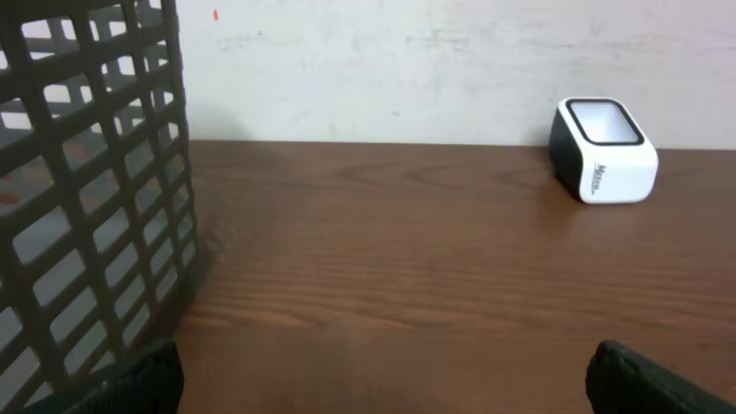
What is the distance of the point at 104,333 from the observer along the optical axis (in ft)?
0.744

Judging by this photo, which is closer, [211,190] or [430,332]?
[430,332]

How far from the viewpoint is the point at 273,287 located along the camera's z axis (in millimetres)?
356

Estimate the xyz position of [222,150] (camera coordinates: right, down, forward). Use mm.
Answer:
(-197, -77, 585)

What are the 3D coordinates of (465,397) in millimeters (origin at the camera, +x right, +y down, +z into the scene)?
(62, 123, 268)

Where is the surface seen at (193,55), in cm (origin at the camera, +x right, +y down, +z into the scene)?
(-22.4, -19.5, 55.7)

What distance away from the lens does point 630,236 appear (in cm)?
41.6

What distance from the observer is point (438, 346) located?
0.995ft

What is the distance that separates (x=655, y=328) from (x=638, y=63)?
0.389 metres

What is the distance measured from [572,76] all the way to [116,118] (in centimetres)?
53.6

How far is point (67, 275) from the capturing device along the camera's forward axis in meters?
0.195

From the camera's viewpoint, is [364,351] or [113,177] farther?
[364,351]

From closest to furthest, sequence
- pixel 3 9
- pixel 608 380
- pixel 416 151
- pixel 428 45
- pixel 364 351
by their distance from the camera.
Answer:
pixel 608 380 → pixel 3 9 → pixel 364 351 → pixel 428 45 → pixel 416 151

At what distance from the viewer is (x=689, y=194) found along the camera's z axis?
49.0cm

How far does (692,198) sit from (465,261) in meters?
0.312

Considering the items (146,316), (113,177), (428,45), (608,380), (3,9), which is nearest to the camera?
(608,380)

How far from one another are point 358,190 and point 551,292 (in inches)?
9.28

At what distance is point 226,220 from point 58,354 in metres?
0.253

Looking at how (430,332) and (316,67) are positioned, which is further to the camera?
(316,67)

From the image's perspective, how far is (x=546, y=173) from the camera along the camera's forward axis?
1.751ft

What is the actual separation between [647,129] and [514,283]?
15.77 inches

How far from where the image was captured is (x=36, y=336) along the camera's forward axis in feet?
0.586

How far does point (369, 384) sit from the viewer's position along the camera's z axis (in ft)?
0.910
